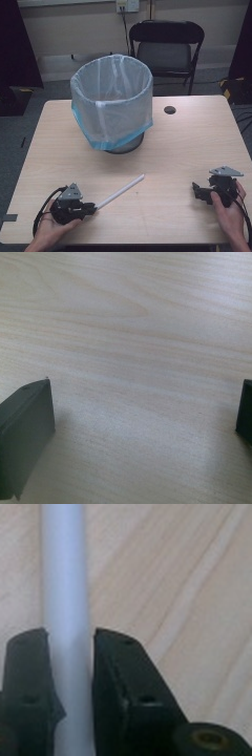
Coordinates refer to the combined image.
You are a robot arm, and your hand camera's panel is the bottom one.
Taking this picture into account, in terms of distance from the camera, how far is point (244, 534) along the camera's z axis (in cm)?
16.1

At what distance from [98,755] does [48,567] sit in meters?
0.052

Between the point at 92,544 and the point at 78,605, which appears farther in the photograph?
the point at 92,544

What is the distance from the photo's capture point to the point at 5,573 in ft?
0.413

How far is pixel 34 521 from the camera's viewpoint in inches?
5.26

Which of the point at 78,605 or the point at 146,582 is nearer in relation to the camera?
the point at 78,605

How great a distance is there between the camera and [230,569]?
0.153 m

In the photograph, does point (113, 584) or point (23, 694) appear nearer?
point (23, 694)

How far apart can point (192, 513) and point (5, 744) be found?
0.115 meters

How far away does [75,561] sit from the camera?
0.384ft

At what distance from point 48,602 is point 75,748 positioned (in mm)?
36

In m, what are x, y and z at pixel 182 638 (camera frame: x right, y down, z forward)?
(0.015, 0.002, 0.135)

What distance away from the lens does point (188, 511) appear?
15.9 cm

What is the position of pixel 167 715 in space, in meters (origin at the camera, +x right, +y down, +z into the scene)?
(0.006, 0.014, 0.077)

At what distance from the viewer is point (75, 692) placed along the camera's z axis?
96 mm

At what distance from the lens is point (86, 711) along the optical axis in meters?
0.095
